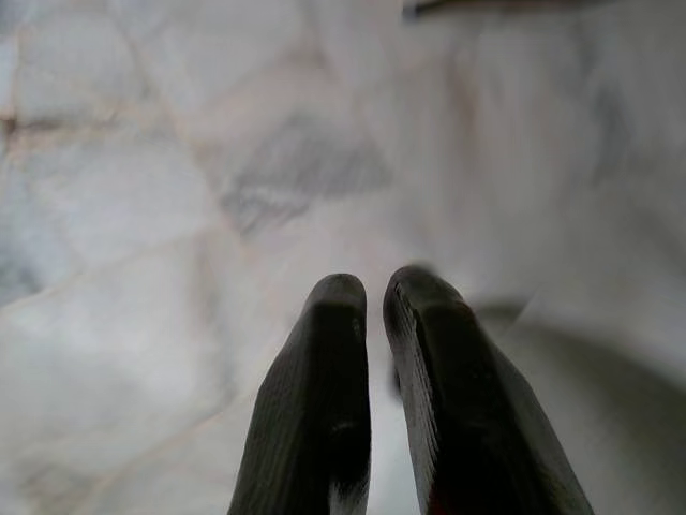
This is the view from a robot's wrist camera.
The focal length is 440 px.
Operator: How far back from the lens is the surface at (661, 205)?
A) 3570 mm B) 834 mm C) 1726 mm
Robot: B) 834 mm
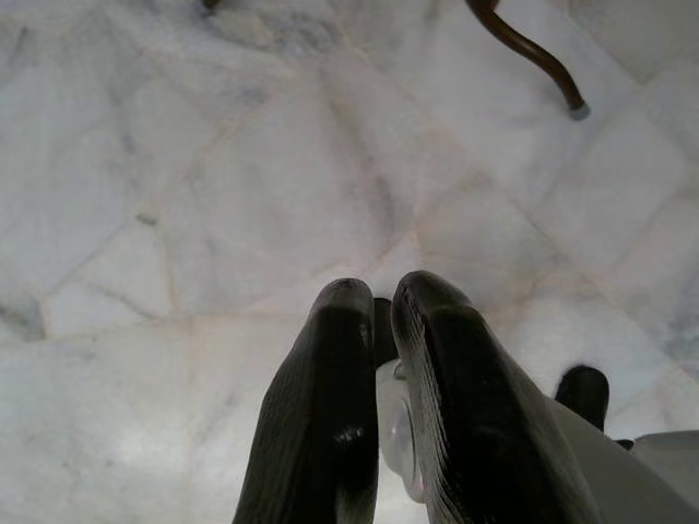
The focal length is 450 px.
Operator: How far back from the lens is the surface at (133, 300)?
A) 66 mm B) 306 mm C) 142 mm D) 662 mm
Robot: D) 662 mm
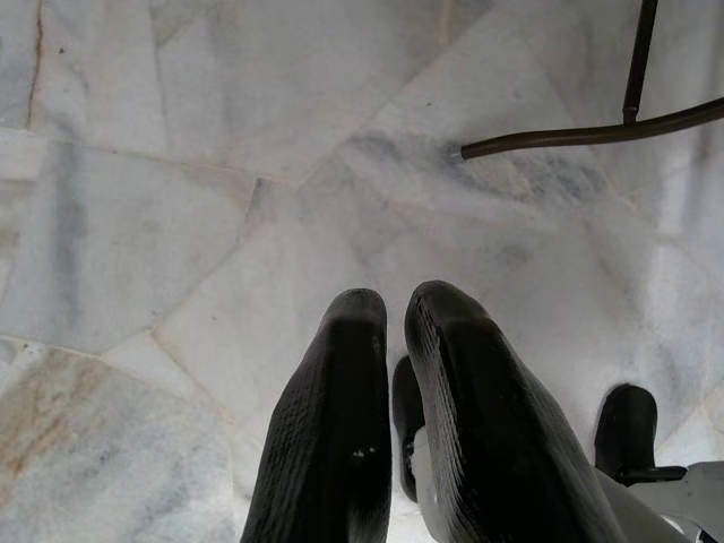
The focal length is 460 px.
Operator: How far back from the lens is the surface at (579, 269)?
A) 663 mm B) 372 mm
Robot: A) 663 mm
